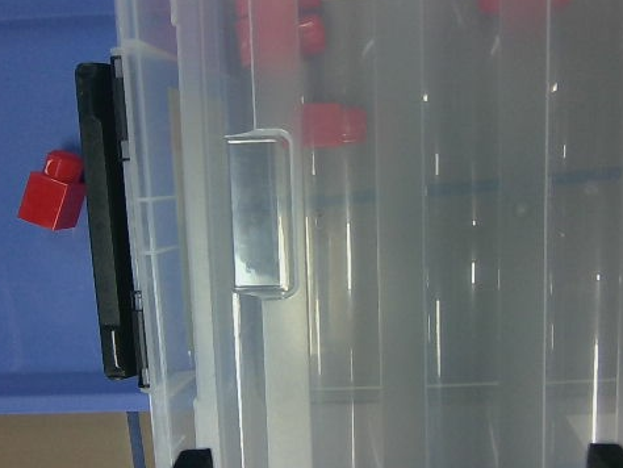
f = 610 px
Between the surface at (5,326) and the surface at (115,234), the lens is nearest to the surface at (115,234).
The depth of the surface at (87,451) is 52.2 cm.
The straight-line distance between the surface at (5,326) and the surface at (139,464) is 15.9 cm.
